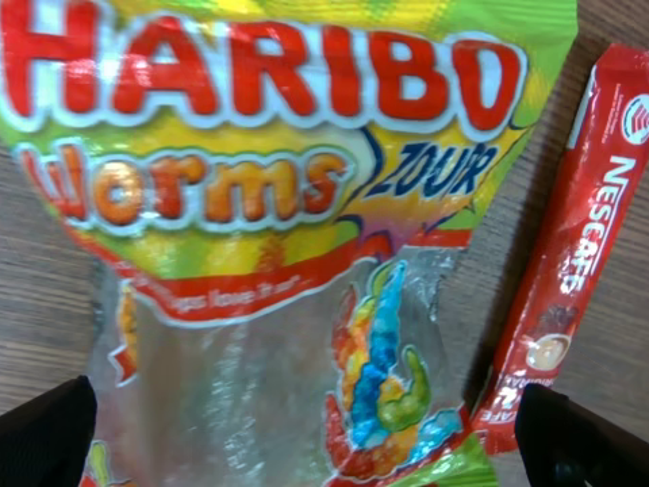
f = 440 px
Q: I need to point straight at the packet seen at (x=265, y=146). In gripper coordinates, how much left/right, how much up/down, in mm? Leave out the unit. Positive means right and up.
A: -7, +53
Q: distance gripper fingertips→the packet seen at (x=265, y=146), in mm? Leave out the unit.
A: 55
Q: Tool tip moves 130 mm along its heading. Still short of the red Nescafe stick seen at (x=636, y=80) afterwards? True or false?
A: False.
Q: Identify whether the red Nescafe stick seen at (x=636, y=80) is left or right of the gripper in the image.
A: right
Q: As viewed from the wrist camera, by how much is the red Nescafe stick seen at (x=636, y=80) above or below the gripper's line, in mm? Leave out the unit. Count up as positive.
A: +61
